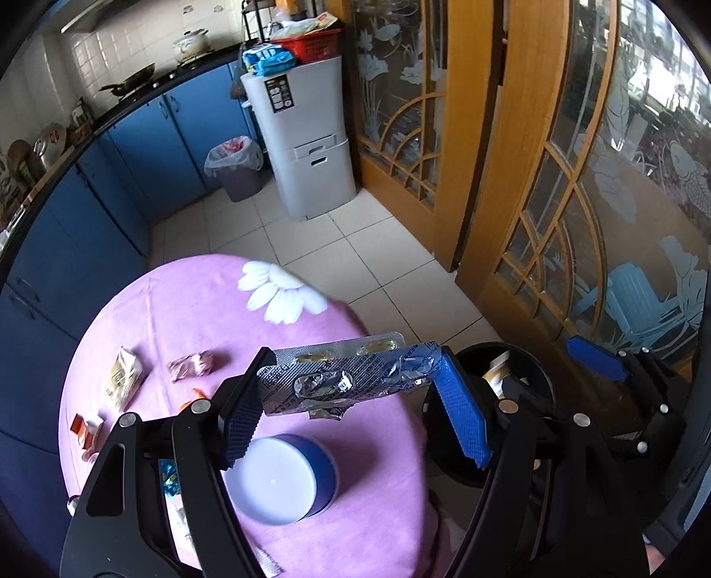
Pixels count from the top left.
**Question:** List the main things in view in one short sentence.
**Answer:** There is a gripper holding a foil packet, a pink-covered table with wrappers and a round blue and white container, blue cupboards, two bins and glass-panelled doors.

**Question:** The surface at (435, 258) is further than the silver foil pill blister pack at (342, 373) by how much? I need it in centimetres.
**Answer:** 92.4

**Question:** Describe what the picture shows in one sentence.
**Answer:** A gripper holds a silvery, crumpled packet above a table with a pink cloth, with a kitchen and glass-panelled doors behind it.

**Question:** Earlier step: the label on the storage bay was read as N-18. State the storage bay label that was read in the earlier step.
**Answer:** The storage bay label was N-18.

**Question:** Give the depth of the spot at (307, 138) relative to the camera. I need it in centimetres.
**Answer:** 93.6

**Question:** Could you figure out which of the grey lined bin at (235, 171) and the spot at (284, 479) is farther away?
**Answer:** grey lined bin

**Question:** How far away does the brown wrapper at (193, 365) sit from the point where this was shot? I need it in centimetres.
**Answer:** 23.6

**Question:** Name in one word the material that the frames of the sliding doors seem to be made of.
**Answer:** Wood

